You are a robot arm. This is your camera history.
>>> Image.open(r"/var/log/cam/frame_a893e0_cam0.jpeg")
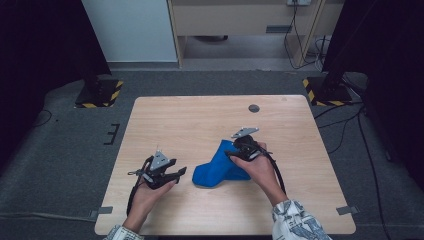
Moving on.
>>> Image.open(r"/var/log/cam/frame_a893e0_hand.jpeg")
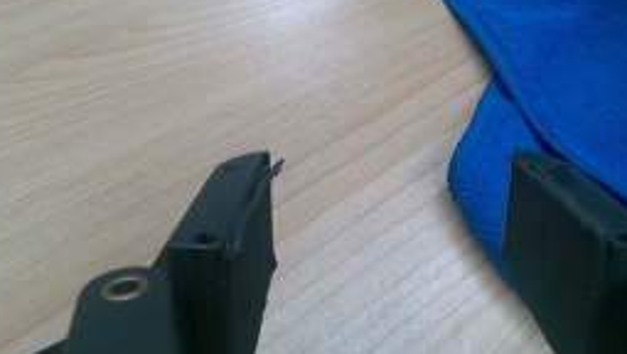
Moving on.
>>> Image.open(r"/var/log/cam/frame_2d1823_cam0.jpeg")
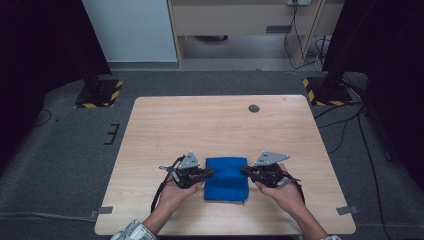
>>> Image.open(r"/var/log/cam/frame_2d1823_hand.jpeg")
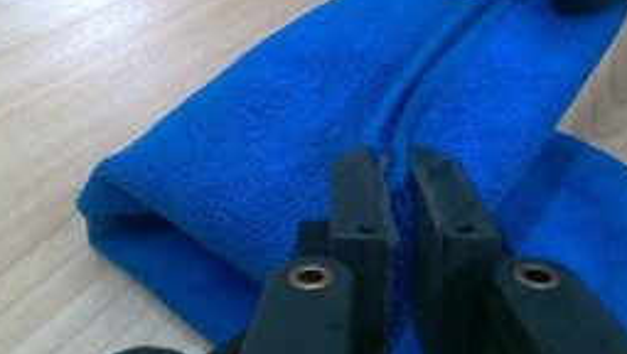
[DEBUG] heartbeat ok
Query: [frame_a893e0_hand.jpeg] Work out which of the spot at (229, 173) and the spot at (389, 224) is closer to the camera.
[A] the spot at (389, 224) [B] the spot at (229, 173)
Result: [B] the spot at (229, 173)
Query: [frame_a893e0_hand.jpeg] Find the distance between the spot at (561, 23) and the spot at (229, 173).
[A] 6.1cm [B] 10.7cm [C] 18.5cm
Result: [C] 18.5cm
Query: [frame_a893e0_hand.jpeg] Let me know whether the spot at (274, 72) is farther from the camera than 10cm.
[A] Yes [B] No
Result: [A] Yes
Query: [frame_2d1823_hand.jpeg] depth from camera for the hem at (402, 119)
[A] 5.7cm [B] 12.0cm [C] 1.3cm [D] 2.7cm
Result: [B] 12.0cm
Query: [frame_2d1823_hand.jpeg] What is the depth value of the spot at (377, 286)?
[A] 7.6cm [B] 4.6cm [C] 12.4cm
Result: [A] 7.6cm
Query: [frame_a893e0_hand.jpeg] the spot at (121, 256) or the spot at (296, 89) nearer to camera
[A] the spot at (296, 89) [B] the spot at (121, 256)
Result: [B] the spot at (121, 256)
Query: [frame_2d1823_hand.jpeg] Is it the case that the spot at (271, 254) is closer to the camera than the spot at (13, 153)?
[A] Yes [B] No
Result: [A] Yes
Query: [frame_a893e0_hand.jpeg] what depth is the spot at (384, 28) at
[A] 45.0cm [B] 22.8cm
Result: [B] 22.8cm
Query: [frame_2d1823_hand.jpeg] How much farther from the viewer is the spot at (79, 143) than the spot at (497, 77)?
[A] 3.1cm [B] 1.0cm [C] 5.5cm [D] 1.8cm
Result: [C] 5.5cm
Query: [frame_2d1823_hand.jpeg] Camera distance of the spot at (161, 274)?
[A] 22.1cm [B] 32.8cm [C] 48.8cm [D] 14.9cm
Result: [D] 14.9cm
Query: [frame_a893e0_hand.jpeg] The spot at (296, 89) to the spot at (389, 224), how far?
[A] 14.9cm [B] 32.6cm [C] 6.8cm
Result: [C] 6.8cm
